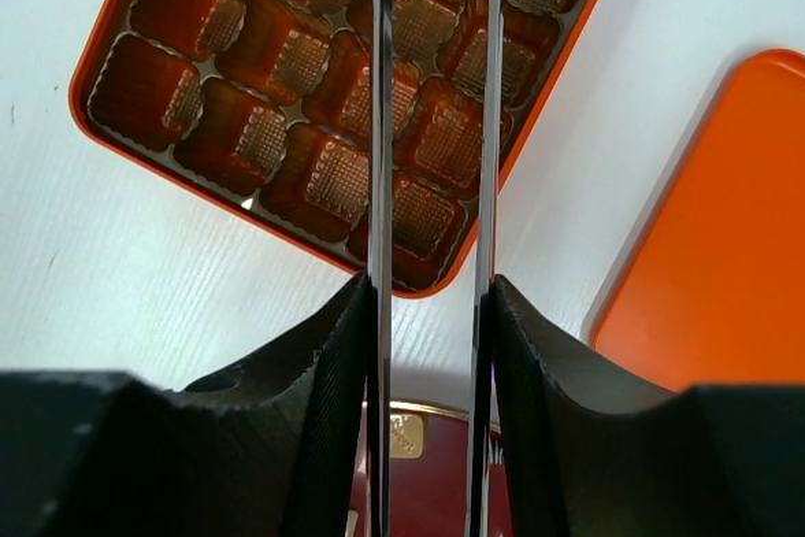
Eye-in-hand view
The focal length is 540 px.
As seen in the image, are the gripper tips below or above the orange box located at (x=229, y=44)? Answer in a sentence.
The gripper tips appear below the orange box located at (x=229, y=44) in the image.

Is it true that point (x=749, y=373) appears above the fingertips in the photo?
No.

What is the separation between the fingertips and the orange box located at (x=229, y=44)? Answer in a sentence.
The separation between the fingertips and the orange box located at (x=229, y=44) measures 6.1 inches.

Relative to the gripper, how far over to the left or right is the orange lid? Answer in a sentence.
The horizontal offset in the image from the tool tip to the orange lid is 6.2 inches to the right.

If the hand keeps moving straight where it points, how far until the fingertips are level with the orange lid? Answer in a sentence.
Moving straight along its axis, the tool tip reaches the level of the orange lid after 2.6 inches.

